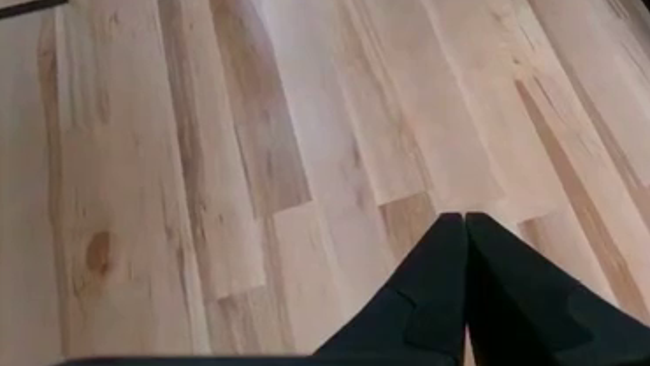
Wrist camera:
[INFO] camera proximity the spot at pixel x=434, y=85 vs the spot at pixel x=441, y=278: The spot at pixel x=441, y=278
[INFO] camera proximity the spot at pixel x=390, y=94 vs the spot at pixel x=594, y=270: The spot at pixel x=594, y=270
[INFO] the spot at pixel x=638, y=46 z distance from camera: 44.8 cm
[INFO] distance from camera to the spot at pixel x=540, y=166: 41.9 cm
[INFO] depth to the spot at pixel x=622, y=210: 39.6 cm
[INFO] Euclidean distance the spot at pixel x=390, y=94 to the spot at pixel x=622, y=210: 20.1 cm
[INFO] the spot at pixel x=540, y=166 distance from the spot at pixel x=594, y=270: 8.6 cm
